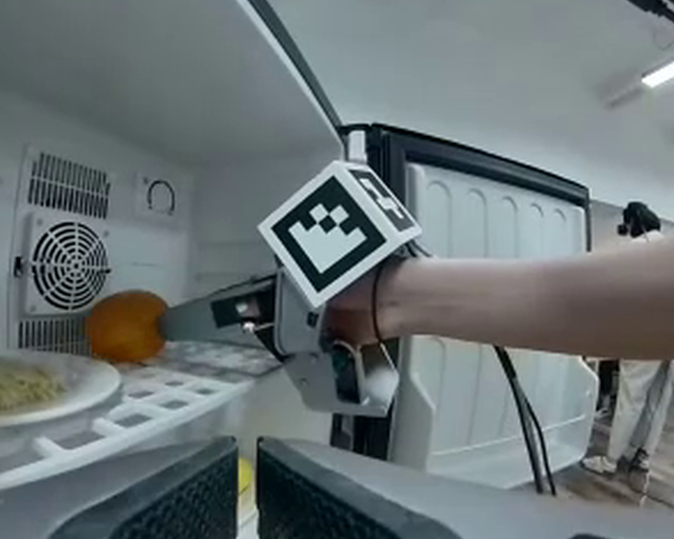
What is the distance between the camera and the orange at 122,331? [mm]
230 millimetres

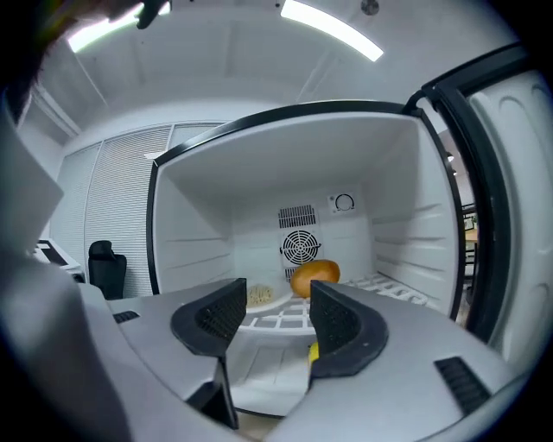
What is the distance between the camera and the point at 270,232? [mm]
321 millimetres

